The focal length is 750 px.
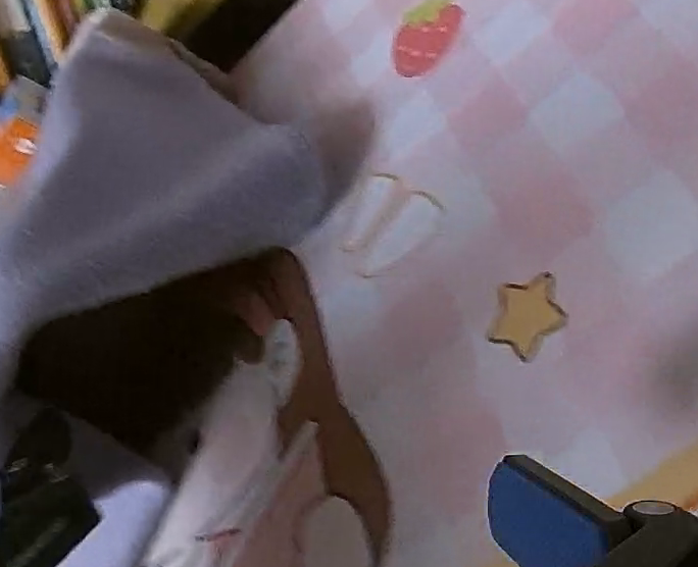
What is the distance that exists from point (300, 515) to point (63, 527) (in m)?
0.08

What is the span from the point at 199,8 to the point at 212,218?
0.634 ft

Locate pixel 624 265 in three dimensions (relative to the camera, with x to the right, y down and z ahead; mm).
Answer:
(74, -5, 196)

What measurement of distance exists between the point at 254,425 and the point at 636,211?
0.519ft

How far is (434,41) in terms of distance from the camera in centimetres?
29.2

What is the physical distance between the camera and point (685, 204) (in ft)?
0.62

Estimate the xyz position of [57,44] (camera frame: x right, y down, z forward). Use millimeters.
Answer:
(-190, -161, 464)

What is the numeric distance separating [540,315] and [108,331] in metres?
0.24

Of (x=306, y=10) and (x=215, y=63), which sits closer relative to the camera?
(x=306, y=10)

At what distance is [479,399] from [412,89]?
0.437 feet

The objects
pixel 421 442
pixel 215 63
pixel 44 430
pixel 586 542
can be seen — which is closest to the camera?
pixel 586 542

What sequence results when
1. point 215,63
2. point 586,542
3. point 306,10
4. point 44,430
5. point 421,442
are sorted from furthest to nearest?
point 215,63 → point 306,10 → point 44,430 → point 421,442 → point 586,542

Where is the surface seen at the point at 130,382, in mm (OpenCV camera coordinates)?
(-107, 49, 362)

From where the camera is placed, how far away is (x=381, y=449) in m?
0.23

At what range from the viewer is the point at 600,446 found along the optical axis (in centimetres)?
18.1

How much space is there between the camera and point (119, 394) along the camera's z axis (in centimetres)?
36.3

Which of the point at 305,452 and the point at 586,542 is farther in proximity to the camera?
the point at 305,452

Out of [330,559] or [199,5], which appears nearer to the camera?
[330,559]

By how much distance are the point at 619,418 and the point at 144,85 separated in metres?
0.26

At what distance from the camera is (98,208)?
267 mm

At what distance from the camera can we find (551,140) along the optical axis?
0.757ft

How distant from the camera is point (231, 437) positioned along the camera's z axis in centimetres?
28.9

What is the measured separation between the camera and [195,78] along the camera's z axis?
0.35 m
